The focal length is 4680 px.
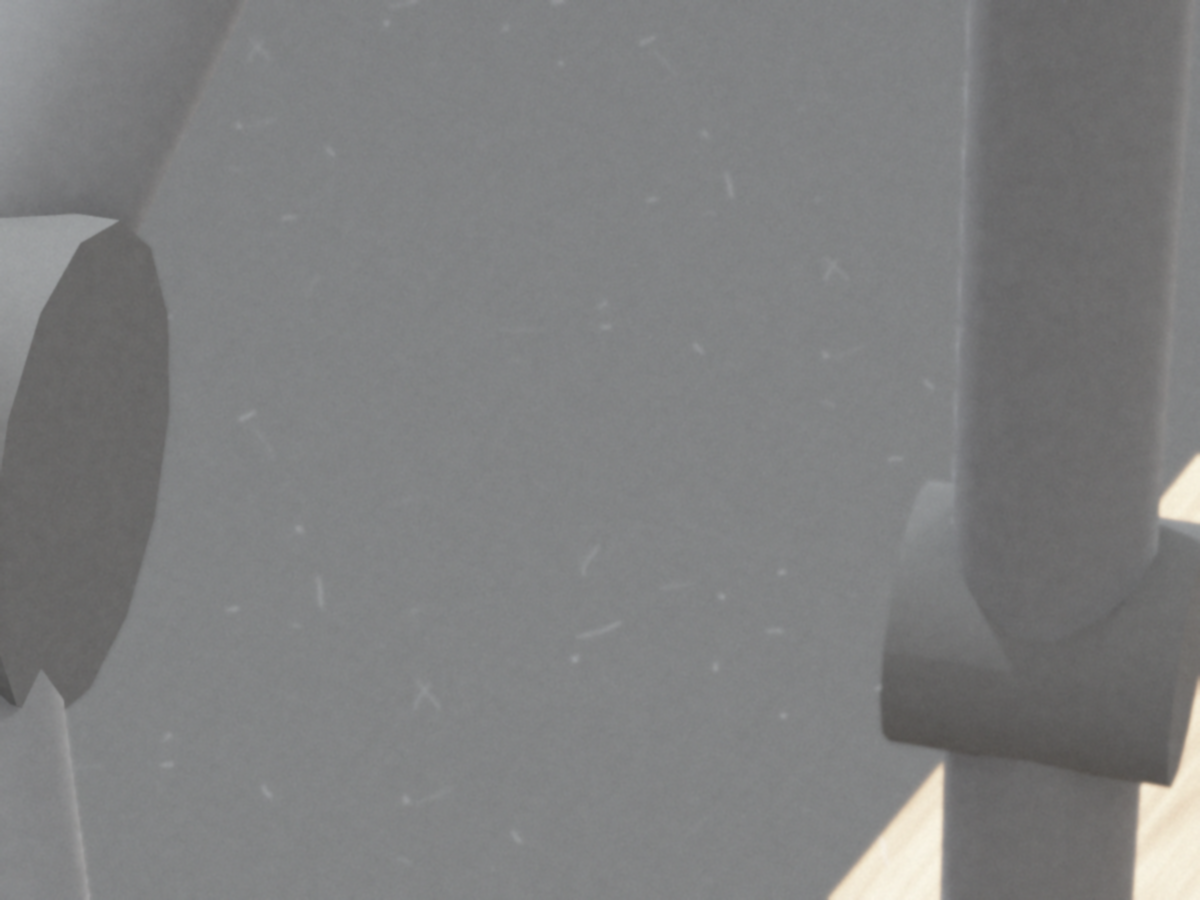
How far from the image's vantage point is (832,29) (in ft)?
9.004

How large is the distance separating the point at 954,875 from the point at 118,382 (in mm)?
486

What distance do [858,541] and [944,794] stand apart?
4.814 ft

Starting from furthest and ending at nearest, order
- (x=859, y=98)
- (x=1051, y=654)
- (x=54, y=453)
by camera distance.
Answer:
(x=859, y=98) > (x=1051, y=654) > (x=54, y=453)

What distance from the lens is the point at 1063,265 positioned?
0.832 m

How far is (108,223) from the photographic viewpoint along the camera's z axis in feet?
1.568

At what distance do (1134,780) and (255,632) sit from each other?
4.882 ft

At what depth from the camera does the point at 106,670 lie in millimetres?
2353

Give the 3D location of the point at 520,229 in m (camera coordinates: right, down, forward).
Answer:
(-0.044, -0.123, 2.611)

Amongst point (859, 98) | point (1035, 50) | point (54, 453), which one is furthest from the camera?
point (859, 98)

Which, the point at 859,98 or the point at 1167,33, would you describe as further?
the point at 859,98

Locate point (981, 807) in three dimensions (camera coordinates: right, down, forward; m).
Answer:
(0.075, 0.071, 0.927)

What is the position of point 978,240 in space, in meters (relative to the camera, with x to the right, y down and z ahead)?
(0.068, -0.038, 0.841)

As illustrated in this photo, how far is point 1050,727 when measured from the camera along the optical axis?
896 mm

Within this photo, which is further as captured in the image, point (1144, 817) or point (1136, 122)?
point (1144, 817)

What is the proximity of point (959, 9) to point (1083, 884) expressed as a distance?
6.088ft

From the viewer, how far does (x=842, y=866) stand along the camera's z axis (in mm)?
2236

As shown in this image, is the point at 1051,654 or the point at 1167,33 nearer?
the point at 1167,33

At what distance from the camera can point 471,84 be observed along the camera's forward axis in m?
2.714

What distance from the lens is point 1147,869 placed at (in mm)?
1071

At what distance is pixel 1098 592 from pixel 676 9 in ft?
6.242

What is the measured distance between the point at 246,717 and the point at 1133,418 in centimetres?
149.7

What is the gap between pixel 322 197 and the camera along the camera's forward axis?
2.638m
